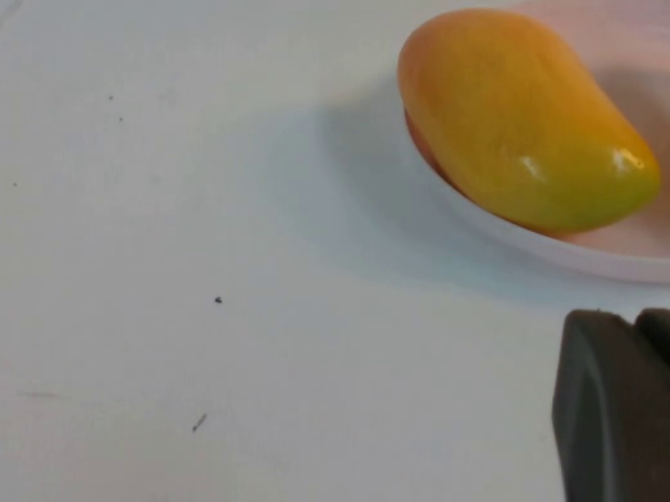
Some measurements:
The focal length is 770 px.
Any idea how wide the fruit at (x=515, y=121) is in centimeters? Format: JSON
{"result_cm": 6.2}
